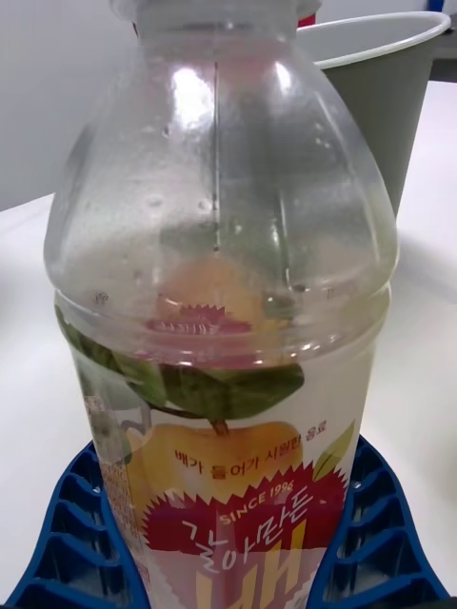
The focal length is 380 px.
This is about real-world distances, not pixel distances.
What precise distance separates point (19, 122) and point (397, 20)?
683 millimetres

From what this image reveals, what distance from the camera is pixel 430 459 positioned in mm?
257

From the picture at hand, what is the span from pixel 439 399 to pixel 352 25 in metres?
0.340

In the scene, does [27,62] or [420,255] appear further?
[27,62]

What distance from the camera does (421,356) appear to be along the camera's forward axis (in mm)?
324

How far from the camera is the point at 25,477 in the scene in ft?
0.952

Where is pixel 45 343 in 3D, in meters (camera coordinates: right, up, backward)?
(-0.200, -0.040, -0.415)

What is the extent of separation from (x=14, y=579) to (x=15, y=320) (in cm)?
30.0

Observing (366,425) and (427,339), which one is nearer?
(366,425)

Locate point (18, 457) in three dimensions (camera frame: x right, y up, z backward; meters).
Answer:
(-0.170, -0.124, -0.305)

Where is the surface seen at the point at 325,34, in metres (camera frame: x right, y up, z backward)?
(0.097, 0.262, -0.355)

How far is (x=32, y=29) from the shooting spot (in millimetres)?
648

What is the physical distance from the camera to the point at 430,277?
398 millimetres

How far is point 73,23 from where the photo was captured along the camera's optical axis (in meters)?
0.672

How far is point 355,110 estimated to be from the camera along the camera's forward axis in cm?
23.2

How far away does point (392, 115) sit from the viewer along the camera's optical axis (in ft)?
0.808

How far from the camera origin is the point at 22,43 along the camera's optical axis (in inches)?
25.68

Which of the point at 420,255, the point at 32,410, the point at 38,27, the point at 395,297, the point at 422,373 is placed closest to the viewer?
the point at 422,373

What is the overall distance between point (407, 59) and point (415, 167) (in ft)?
1.394

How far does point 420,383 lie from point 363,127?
8.00 inches

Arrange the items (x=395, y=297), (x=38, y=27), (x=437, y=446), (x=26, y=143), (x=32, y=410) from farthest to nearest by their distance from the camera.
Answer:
1. (x=26, y=143)
2. (x=38, y=27)
3. (x=395, y=297)
4. (x=32, y=410)
5. (x=437, y=446)

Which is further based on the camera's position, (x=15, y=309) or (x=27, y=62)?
(x=27, y=62)

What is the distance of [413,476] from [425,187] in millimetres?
442
